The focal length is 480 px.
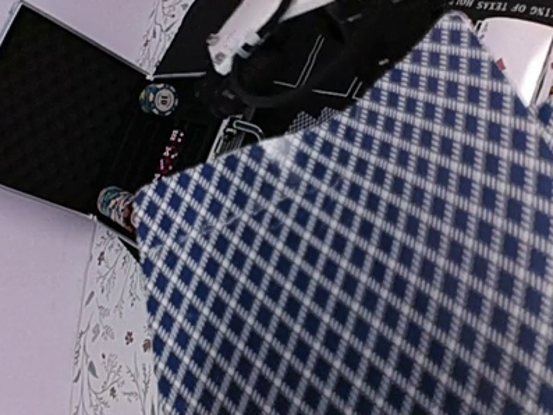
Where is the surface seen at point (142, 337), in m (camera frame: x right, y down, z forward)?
(-0.147, 0.141, 0.491)

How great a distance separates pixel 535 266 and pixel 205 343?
43 millimetres

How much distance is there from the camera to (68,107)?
53.2 centimetres

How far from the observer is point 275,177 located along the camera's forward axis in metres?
0.071

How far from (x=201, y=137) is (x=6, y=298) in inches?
12.85

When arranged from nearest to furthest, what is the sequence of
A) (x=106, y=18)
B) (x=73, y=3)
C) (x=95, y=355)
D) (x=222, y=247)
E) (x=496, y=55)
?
(x=222, y=247), (x=496, y=55), (x=95, y=355), (x=73, y=3), (x=106, y=18)

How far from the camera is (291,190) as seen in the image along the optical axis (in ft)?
0.226

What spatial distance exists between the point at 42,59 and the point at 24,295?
29.6 centimetres

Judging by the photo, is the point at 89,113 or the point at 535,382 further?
the point at 89,113

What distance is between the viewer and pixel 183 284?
0.068 metres

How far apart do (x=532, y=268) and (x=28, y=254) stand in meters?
0.635

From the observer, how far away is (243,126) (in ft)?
1.468

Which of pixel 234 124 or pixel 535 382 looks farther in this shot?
pixel 234 124

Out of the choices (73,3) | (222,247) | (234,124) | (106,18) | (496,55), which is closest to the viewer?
(222,247)

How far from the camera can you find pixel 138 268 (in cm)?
53.7

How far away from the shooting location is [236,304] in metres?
0.064

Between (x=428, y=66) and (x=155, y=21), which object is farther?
(x=155, y=21)

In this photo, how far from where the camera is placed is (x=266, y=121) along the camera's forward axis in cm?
45.2

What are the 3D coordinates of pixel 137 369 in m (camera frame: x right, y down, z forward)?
(-0.153, 0.176, 0.483)

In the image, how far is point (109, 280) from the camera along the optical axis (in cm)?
57.8

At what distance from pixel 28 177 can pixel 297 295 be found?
1.777 feet

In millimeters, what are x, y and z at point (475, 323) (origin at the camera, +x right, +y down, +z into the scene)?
(22, 13, 48)
